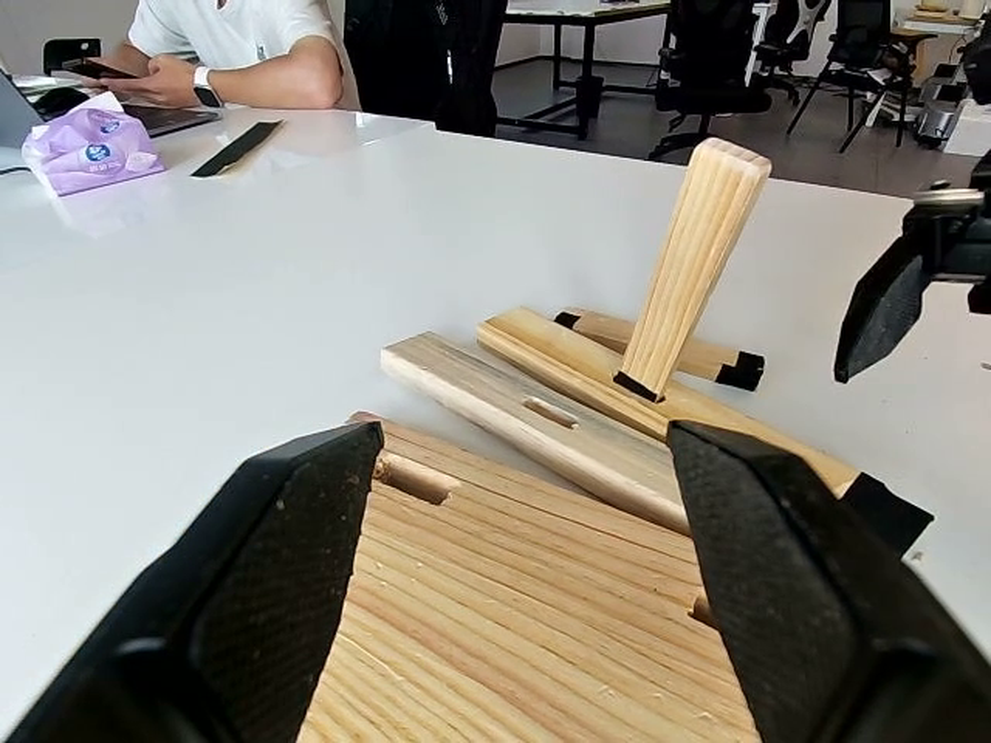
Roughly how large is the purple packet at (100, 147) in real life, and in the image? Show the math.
Physical span ~ 12.4 cm
Edges: (40, 178), (143, 126)
Span in pixels = sqrt((143 - 40)**2 + (178 - 126)**2) = 115 px
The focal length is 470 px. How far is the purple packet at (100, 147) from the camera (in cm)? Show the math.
Depth = focal length * physical span / span in pixels = 470 * 12.4 / 115 = 50.7 cm
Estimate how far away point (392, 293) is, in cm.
36.1
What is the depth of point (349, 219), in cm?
46.8
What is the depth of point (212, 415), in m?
0.262
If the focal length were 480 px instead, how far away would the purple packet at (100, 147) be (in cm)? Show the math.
Depth = focal length * physical span / span in pixels = 480 * 12.4 / 115 = 51.8 cm
